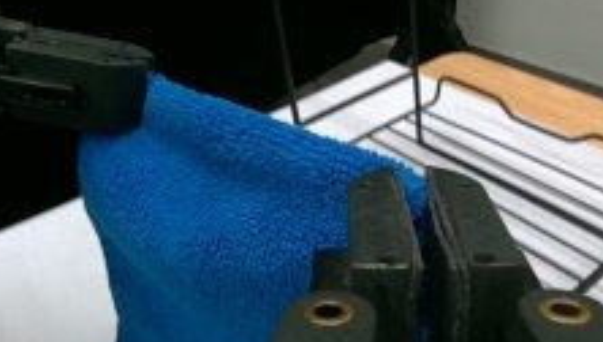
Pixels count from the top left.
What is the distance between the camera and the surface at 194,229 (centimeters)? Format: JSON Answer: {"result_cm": 17}
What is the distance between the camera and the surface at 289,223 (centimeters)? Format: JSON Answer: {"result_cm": 14}
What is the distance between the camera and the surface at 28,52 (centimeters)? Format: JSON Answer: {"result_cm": 18}
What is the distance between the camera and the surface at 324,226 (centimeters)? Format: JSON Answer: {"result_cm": 13}
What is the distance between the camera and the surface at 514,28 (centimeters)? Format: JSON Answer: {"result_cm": 167}
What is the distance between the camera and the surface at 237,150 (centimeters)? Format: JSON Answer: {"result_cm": 16}
